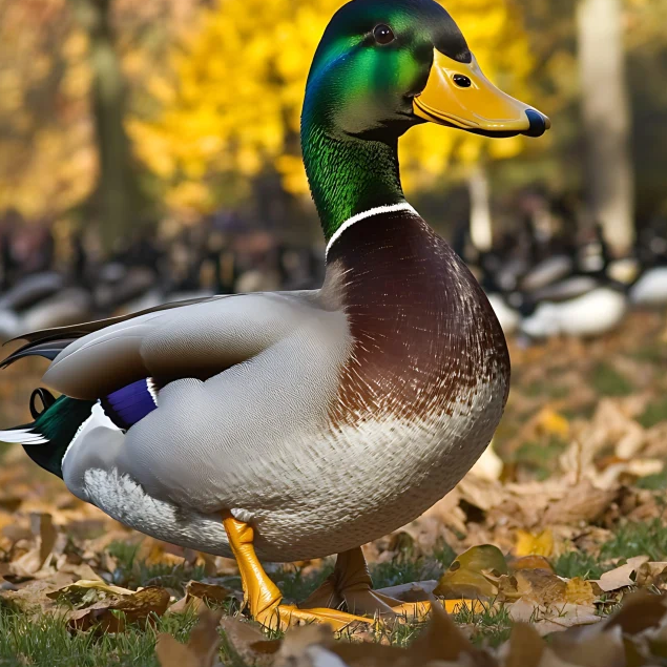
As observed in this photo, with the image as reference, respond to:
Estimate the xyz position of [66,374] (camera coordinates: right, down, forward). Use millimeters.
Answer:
(-652, 100, 2867)

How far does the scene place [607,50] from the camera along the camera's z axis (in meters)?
14.7

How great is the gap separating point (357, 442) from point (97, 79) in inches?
606

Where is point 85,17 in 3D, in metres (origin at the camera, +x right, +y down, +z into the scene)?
(-3.60, -4.59, 16.89)

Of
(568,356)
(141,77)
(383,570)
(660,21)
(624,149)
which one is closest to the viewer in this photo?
(383,570)

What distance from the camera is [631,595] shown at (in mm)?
2193

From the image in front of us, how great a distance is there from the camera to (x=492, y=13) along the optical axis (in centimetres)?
1377

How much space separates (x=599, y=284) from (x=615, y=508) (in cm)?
694

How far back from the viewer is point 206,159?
15540 mm

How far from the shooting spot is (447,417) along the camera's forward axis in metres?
2.64

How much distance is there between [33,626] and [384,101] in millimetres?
1497

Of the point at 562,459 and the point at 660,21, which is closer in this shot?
the point at 562,459

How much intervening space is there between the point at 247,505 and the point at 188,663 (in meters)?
0.56

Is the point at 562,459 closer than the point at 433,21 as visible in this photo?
No

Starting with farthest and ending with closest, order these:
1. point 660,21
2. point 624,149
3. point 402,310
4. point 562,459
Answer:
1. point 660,21
2. point 624,149
3. point 562,459
4. point 402,310

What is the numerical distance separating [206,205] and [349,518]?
30.3m

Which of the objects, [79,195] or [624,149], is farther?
[79,195]

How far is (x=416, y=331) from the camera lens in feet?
8.77

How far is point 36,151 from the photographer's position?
36714mm

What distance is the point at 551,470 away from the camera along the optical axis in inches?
204

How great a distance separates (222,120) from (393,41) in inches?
452

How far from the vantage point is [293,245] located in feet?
72.0

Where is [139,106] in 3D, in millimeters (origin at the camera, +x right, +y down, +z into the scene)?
(-5976, -6977, 35867)
